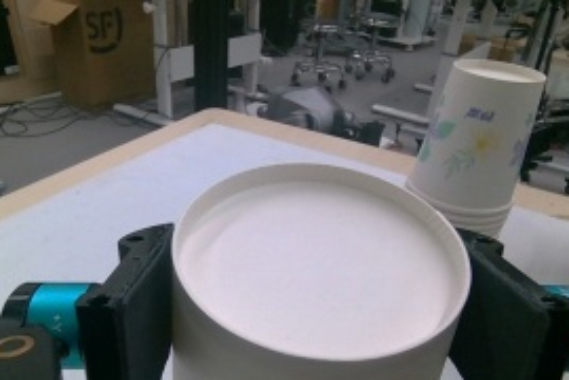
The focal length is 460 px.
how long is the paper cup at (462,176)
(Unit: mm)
Approximately 98 mm

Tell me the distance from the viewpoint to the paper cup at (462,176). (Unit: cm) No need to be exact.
Approximately 28 cm

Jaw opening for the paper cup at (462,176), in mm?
Approximately 58 mm

